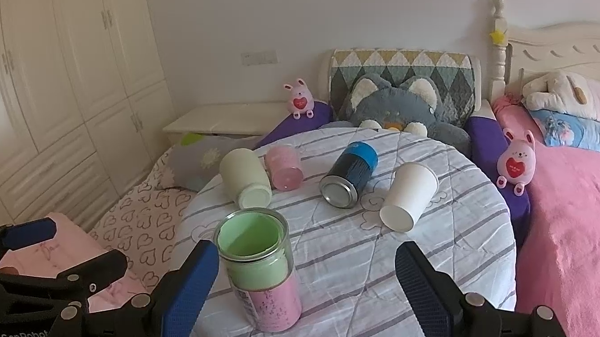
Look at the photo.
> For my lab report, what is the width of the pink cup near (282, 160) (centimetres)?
5.6 cm
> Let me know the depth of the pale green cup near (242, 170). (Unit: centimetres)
45.2 cm
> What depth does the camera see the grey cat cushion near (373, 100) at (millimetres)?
1061 mm
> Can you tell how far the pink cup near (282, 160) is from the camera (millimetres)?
485 mm
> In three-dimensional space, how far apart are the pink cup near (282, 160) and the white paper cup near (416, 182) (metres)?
0.232 m
